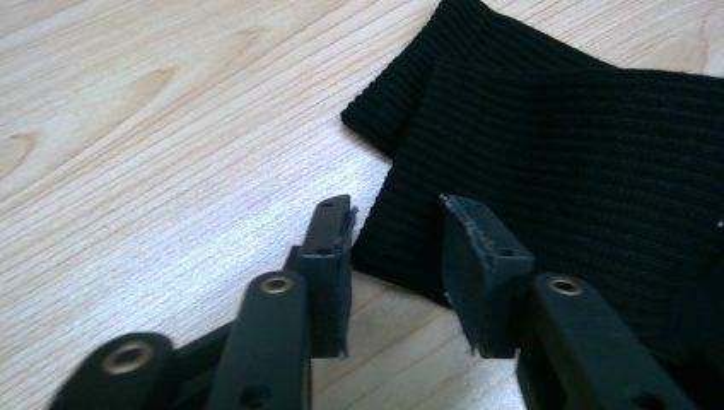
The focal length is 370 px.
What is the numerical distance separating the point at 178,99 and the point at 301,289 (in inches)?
3.96

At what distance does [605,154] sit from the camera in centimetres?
9.6

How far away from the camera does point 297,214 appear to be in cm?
11.7

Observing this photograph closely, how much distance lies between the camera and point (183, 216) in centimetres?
11.6

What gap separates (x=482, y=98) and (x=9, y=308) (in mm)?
153

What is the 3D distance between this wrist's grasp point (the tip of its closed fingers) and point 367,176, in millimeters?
20

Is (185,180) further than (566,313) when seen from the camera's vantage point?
Yes

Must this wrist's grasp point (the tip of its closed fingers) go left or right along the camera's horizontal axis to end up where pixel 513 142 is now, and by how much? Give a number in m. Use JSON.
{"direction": "right", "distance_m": 0.035}

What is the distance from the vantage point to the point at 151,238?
11.3 cm

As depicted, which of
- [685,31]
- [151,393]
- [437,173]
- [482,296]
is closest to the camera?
[151,393]

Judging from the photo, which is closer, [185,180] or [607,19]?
[185,180]

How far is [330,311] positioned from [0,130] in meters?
0.137

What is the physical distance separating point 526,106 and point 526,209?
3.4cm

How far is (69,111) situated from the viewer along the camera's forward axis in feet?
0.425

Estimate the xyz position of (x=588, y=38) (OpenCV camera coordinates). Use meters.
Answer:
(0.089, -0.066, 0.146)

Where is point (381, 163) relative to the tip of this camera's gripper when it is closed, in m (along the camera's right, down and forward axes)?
(-0.003, -0.021, 0.008)

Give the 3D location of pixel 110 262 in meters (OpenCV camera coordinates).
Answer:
(-0.076, 0.017, 0.110)

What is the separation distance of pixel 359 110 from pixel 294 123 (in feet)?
0.077

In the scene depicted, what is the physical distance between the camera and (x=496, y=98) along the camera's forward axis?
0.382ft

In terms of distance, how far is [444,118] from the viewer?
0.361ft

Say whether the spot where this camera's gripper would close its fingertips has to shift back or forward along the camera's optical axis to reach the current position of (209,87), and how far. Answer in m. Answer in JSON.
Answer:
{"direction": "forward", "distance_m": 0.021}

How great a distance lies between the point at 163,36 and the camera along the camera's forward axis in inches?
5.62

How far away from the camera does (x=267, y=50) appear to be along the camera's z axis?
0.141 m

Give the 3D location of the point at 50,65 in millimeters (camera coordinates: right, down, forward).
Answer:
(-116, -52, 137)

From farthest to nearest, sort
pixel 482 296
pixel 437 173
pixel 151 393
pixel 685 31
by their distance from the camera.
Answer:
1. pixel 685 31
2. pixel 437 173
3. pixel 482 296
4. pixel 151 393
